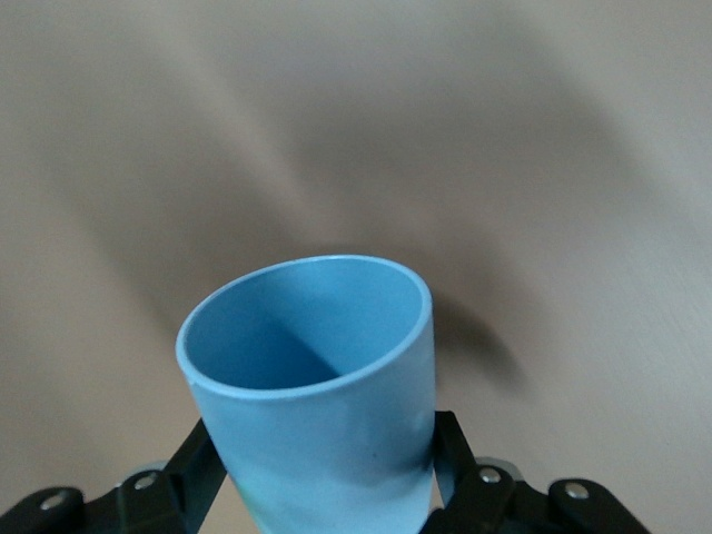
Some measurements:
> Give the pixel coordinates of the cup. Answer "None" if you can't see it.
[317, 389]
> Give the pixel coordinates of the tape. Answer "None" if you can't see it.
None
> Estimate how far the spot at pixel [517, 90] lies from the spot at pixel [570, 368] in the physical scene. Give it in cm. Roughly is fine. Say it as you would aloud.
ten centimetres
